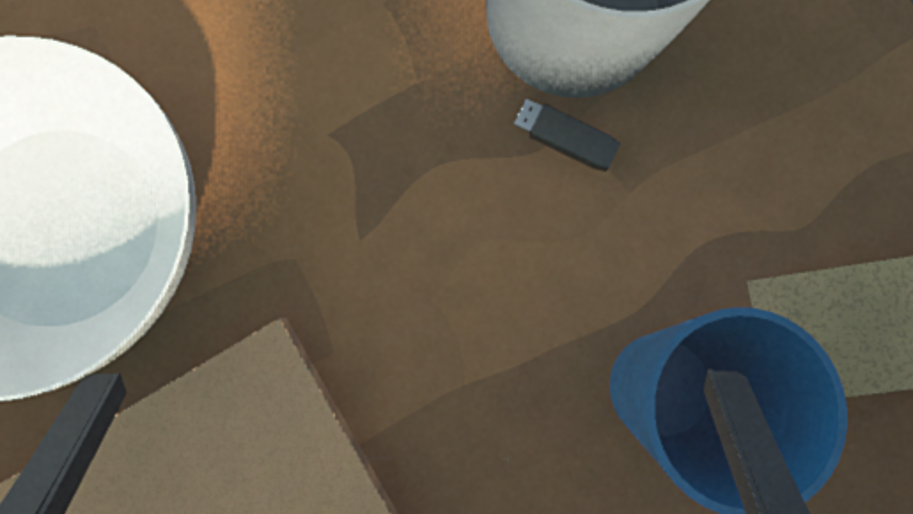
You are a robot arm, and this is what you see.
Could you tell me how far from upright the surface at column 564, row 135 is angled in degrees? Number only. 88
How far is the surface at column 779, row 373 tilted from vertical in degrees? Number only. 6
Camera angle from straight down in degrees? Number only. 5
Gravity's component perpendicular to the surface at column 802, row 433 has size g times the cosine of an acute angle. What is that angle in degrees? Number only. 84
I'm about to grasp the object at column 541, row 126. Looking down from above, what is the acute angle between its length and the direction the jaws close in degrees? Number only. 26
